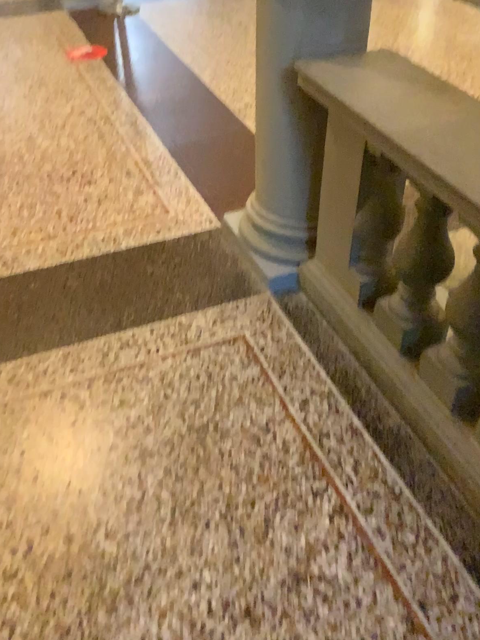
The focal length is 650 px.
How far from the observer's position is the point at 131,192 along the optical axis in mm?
3229

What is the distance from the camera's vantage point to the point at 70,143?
369cm

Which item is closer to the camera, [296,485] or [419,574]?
[419,574]

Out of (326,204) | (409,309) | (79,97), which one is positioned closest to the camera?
(409,309)

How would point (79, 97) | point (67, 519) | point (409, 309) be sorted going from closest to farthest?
point (67, 519) → point (409, 309) → point (79, 97)

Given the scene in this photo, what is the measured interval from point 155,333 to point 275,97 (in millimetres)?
944

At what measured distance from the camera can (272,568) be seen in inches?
68.2

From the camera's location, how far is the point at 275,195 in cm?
251

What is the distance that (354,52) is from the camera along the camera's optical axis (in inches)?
84.3

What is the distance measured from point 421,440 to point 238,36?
3.80 m

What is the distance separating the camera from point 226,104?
13.0 feet

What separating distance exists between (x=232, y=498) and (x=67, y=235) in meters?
1.56

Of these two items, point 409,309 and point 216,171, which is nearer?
point 409,309

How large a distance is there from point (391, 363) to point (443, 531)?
0.54 m

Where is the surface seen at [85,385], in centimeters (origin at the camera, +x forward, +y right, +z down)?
(224, -53, 22)

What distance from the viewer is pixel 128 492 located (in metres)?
1.91

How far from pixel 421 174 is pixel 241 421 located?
0.98 m

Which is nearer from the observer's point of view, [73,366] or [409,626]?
[409,626]

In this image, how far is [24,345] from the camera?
239 centimetres

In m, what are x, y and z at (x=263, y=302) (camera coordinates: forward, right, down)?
(2.55, 0.09, -0.07)

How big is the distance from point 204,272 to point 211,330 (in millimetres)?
363

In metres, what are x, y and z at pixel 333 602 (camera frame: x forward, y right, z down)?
(1.66, 0.24, 0.72)

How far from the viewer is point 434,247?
6.43 feet
